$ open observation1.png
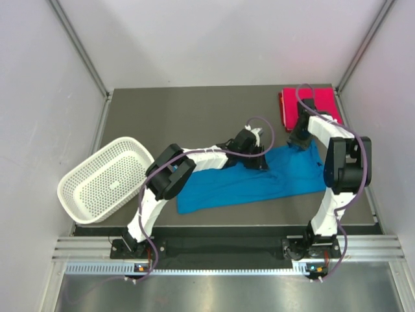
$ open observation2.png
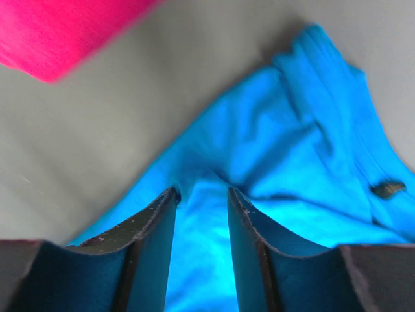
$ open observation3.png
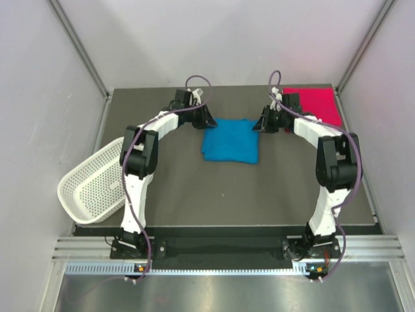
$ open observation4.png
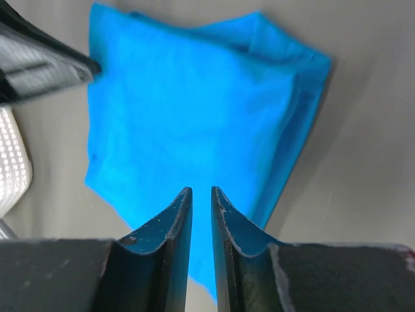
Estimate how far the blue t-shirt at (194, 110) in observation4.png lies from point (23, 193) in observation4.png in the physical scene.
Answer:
475 millimeters
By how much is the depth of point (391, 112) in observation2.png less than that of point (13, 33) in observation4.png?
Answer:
58 millimeters
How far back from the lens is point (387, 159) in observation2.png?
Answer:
153 millimeters
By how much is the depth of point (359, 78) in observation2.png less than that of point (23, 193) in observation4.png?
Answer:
373 millimeters
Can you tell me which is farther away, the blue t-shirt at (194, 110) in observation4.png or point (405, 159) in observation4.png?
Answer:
the blue t-shirt at (194, 110) in observation4.png
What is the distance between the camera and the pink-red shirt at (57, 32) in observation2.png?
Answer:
81 millimeters
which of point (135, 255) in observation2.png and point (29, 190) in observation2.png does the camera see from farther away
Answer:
point (29, 190) in observation2.png
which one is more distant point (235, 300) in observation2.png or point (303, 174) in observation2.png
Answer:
point (235, 300) in observation2.png
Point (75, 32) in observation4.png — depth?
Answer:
324 millimeters
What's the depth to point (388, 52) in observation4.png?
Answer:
146 millimeters
